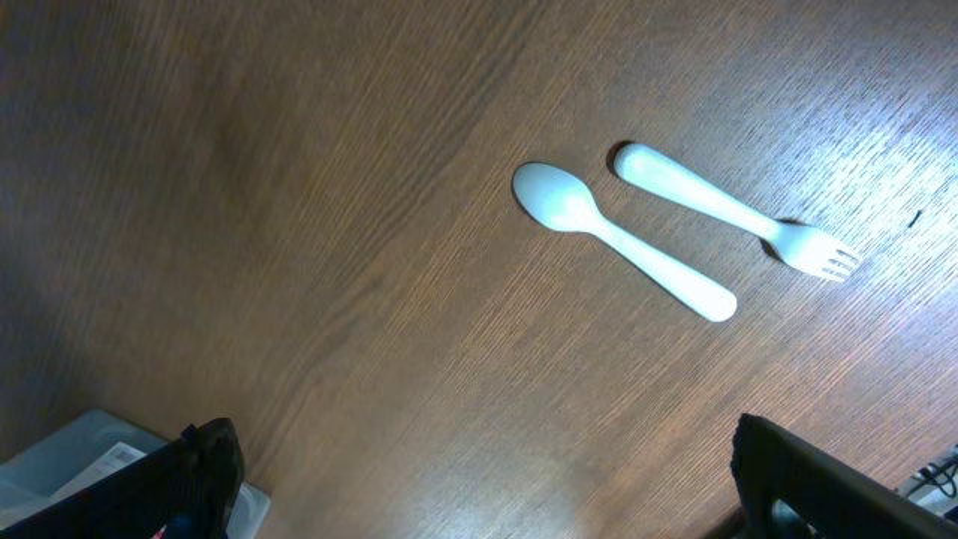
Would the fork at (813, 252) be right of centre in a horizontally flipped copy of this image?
no
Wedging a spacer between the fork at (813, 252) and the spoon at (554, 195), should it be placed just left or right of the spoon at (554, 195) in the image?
right
